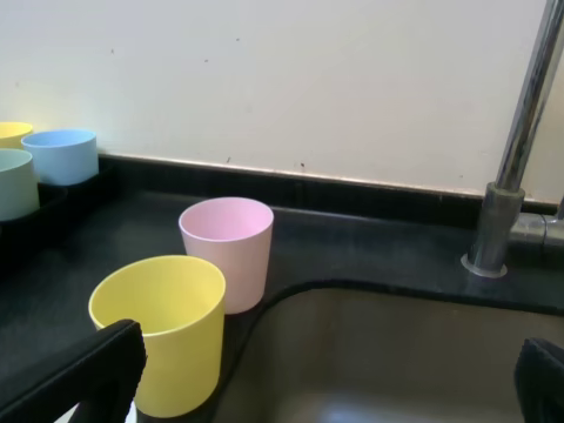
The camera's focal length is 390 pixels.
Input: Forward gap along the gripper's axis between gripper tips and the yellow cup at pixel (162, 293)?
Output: about 0.143 meters
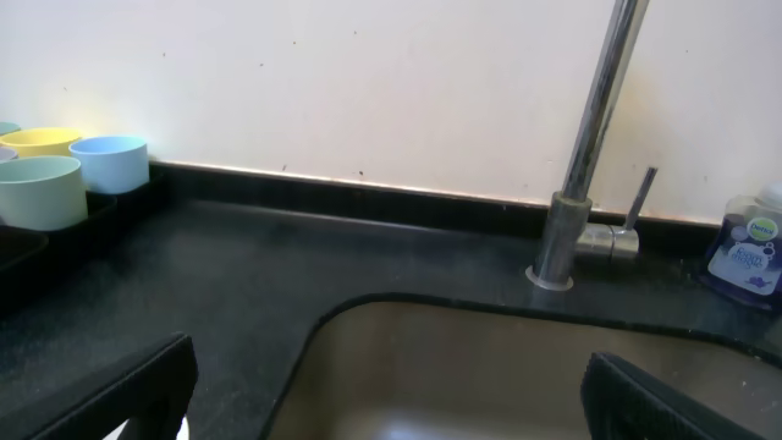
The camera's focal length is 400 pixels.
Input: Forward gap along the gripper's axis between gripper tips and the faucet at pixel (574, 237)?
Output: about 0.263 meters
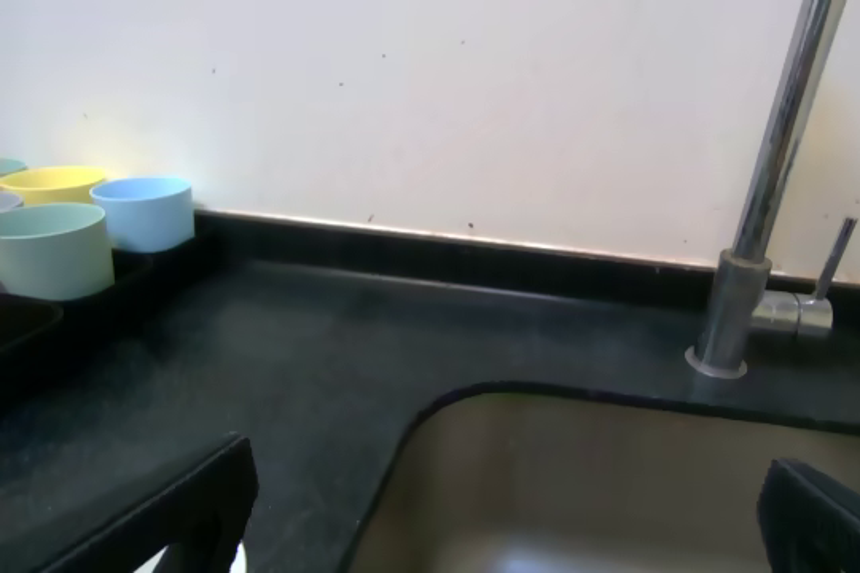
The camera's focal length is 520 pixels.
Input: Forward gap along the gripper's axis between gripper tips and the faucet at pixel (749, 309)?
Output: about 0.263 meters
